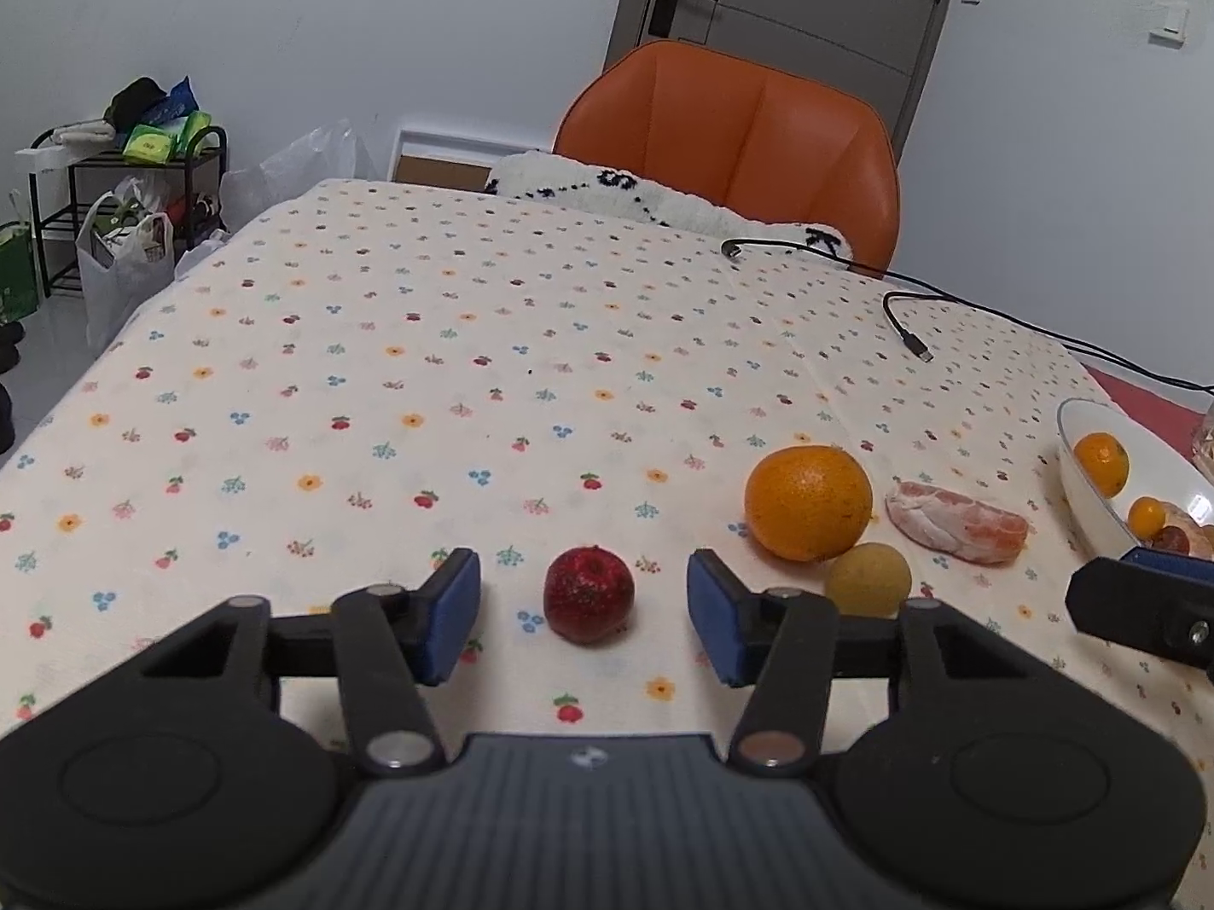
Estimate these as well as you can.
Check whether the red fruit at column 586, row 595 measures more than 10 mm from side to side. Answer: yes
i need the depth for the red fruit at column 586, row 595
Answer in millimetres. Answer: 156 mm.
